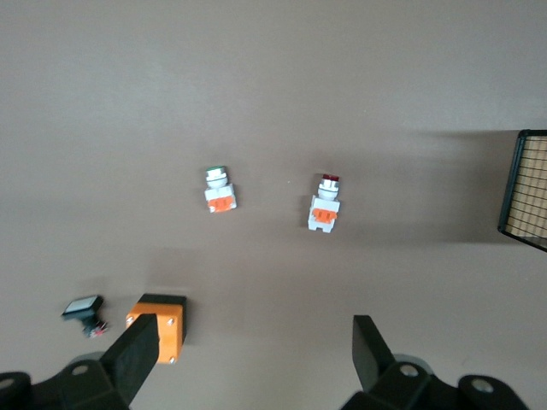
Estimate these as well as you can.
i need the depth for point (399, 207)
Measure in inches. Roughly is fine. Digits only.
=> 20
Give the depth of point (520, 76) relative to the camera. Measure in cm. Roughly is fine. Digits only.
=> 47
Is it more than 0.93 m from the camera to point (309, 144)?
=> No.
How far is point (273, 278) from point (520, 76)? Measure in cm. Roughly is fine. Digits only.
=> 47
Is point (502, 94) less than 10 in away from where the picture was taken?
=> No.
